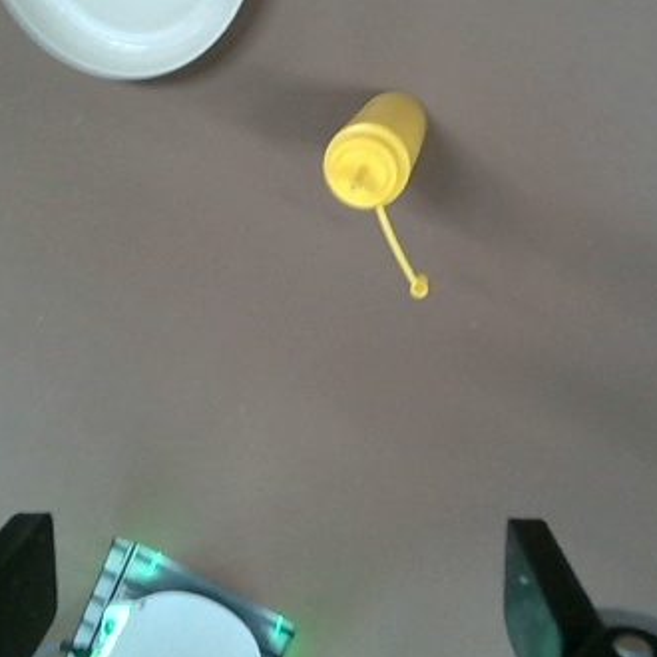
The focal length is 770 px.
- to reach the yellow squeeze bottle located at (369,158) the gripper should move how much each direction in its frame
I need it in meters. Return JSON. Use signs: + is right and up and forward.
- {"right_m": 0.030, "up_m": 0.083, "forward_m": 0.258}
